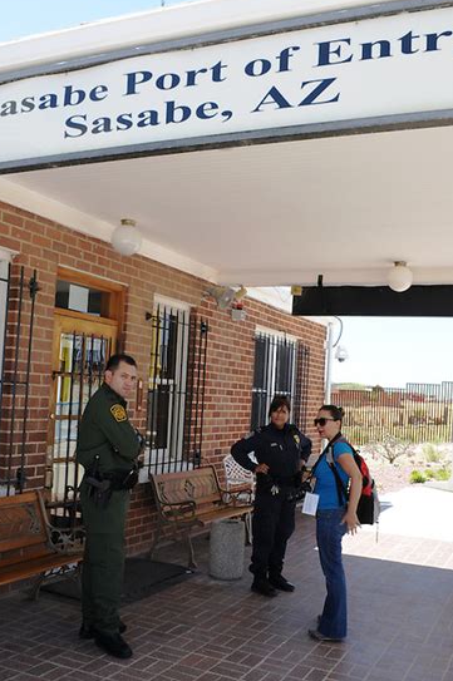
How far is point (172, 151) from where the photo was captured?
121 inches

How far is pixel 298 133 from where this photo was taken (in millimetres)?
2789

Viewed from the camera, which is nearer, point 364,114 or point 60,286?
point 364,114

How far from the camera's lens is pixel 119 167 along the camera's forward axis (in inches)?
185

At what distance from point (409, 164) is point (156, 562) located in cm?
419

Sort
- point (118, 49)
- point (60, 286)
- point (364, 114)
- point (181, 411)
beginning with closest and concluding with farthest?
point (364, 114)
point (118, 49)
point (60, 286)
point (181, 411)

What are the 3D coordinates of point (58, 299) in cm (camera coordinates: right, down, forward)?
(-149, -36, 617)

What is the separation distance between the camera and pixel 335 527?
15.3ft

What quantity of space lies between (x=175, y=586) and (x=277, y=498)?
118 cm

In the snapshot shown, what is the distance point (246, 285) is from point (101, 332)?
2563 mm

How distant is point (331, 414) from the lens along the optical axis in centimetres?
482

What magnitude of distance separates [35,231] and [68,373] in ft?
4.26

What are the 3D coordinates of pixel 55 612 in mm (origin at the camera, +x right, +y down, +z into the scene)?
(-1233, 1968, 4949)

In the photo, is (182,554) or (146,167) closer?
(146,167)

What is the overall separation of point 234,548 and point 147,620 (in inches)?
51.0

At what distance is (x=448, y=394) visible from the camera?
26.4 meters

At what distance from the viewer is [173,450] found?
25.9 feet

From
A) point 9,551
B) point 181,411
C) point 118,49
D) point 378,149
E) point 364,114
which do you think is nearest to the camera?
point 364,114

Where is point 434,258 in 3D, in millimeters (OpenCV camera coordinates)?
(2107, -823, 7011)

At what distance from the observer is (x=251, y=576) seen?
6.25 meters

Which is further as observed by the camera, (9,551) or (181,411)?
(181,411)

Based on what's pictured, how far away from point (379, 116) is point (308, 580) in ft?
15.2

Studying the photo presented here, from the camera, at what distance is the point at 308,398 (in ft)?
39.9
